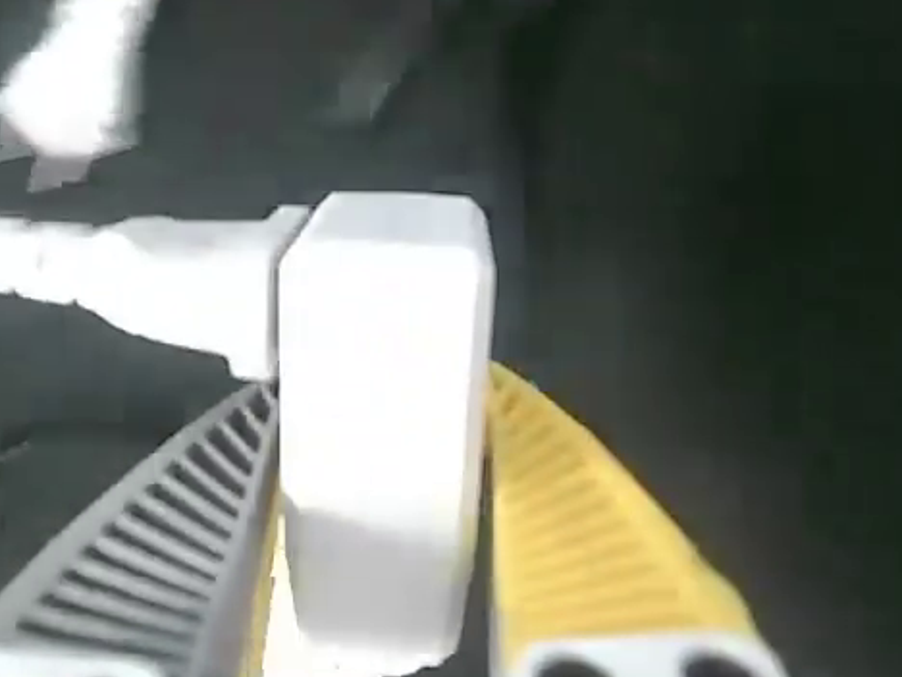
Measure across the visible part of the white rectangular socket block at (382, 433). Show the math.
Real size ~ 2.6 cm
Edge pixels: (282, 431), (482, 436)
Size in pixels = sqrt((482 - 282)**2 + (436 - 431)**2) = 200 px
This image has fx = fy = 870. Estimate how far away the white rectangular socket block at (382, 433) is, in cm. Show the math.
Depth = focal length * real size / size in pixels = 870 * 2.6 / 200 = 11.3 cm
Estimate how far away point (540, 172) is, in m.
0.198
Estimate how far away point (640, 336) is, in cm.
19.1
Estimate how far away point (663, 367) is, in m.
0.190
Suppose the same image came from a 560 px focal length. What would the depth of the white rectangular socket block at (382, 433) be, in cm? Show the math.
Depth = focal length * real size / size in pixels = 560 * 2.6 / 200 = 7.3 cm
